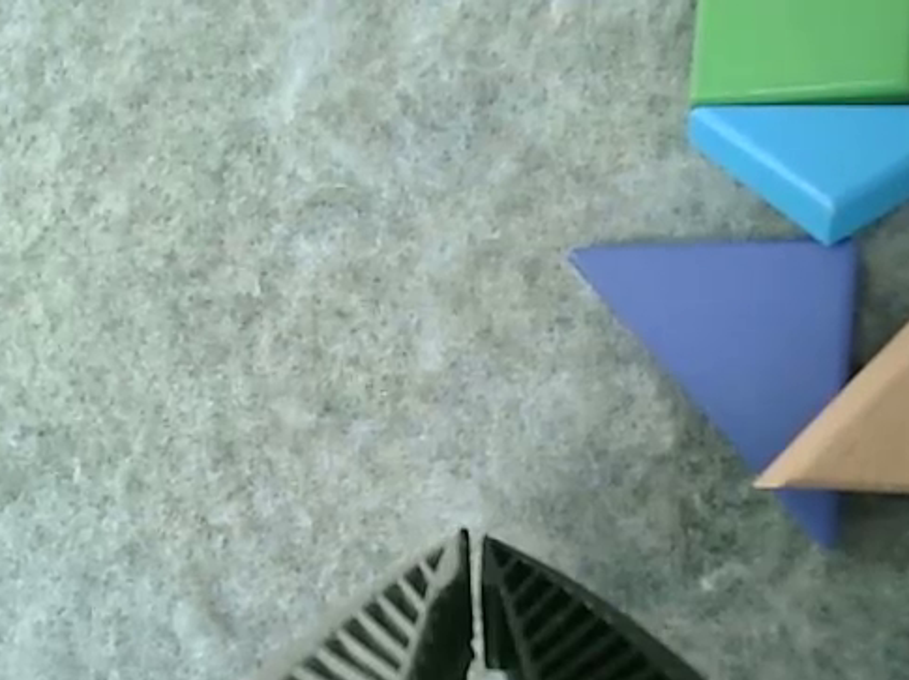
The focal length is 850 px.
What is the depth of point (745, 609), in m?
0.129
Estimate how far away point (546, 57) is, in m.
0.143
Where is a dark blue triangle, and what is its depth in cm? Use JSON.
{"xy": [743, 336], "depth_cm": 12.7}
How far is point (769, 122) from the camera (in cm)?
12.5
